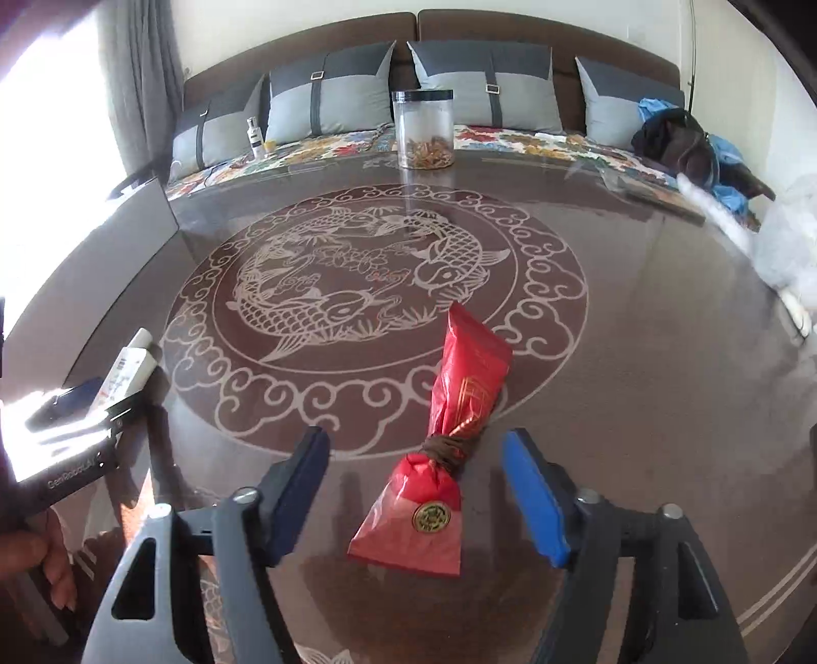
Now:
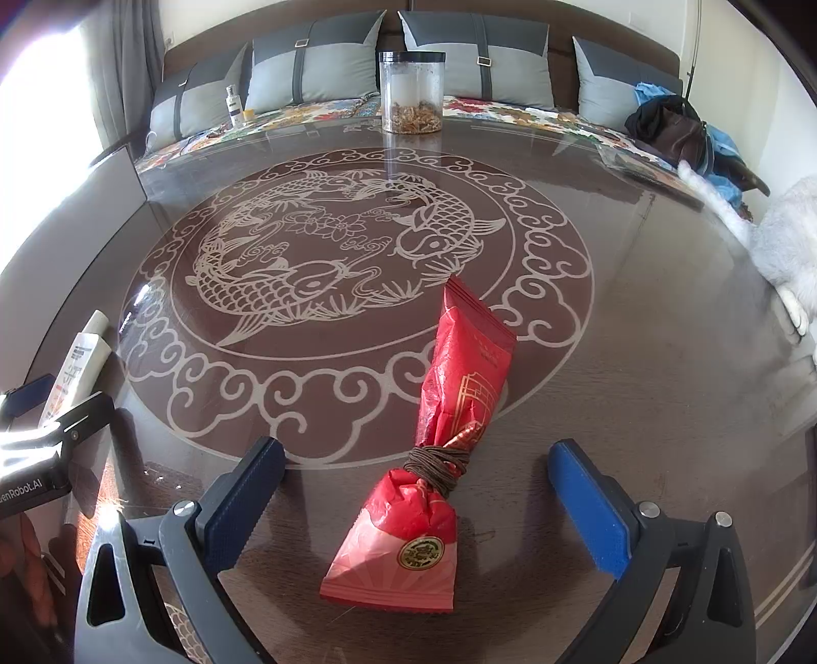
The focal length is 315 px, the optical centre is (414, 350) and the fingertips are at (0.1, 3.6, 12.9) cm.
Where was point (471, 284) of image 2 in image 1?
[477, 308]
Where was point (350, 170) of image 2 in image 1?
[371, 206]
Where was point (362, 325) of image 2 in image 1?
[386, 344]
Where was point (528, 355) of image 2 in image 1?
[526, 367]
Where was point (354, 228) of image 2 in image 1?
[377, 262]
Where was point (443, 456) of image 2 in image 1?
[449, 442]
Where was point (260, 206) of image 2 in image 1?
[291, 240]
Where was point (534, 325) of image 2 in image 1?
[532, 341]
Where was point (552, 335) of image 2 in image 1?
[547, 349]
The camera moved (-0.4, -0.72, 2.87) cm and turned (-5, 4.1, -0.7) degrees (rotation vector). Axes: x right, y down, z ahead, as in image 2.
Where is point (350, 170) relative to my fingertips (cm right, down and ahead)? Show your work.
Match in image 1: (371, 206)
Lens distortion: too large to triangulate
Depth by eye: about 26.1 cm
Right of the camera: about -6.1 cm
Down from the camera: about -17.2 cm
From the fingertips = (right, down, depth) - fingertips = (-6.1, -17.2, 26.1) - (0.1, 3.6, 12.9) = (-6.2, -20.8, 13.2) cm
If I closed now, would that point be between the fingertips? no
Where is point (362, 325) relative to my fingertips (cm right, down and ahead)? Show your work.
Match in image 1: (386, 344)
Lens distortion: small
Without the rotation = (386, 344) rotated by (5, -4.1, 0.7) degrees = (363, 316)
Parallax in y = 316 - 325 = -9 px, too small to triangulate
Depth by eye: about 15.0 cm
Right of the camera = (x - centre x) * depth / focal length = (362 - 414) * 15.0 / 315 = -2.5 cm
Down from the camera = (y - centre y) * depth / focal length = (325 - 350) * 15.0 / 315 = -1.2 cm
From the fingertips = (right, down, depth) - fingertips = (-2.5, -1.2, 15.0) - (0.1, 3.6, 12.9) = (-2.6, -4.8, 2.1) cm
If I closed now, would that point be between the fingertips? no
